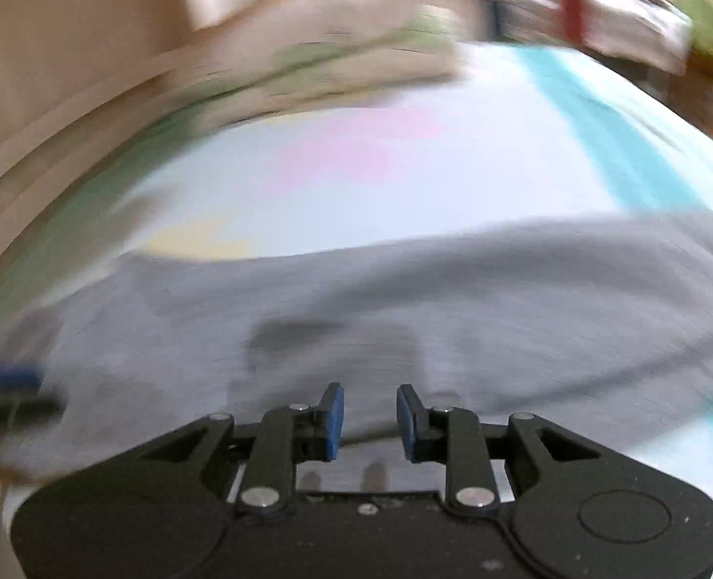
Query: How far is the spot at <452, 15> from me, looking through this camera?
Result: roughly 0.586 metres
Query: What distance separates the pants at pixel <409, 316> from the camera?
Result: roughly 0.214 metres
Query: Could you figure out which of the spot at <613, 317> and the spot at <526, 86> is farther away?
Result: the spot at <526, 86>
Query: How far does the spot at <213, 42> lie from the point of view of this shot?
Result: roughly 0.633 metres
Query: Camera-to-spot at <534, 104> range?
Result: roughly 0.429 metres
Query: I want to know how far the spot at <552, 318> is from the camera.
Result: roughly 0.183 metres
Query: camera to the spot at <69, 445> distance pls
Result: roughly 0.188 metres
